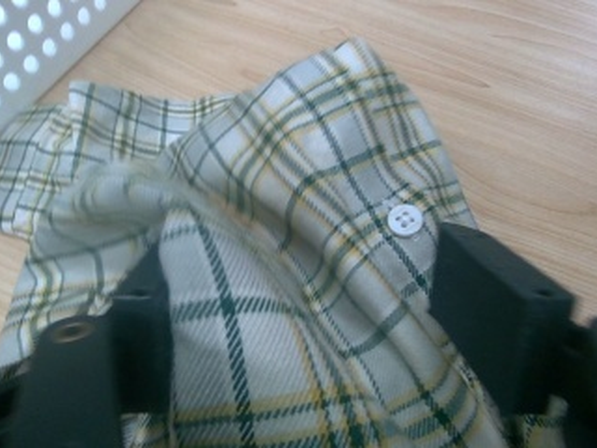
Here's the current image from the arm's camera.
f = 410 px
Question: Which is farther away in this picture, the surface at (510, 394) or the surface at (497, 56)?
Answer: My answer is the surface at (497, 56).

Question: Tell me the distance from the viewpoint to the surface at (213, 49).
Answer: I'd say 25.9 cm.

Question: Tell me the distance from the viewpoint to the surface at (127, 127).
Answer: Approximately 20.9 cm.

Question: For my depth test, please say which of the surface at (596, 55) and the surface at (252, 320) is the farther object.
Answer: The surface at (596, 55) is further.

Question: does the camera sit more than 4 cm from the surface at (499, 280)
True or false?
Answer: true

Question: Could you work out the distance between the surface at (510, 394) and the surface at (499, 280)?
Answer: About 2.1 cm, straight-line.

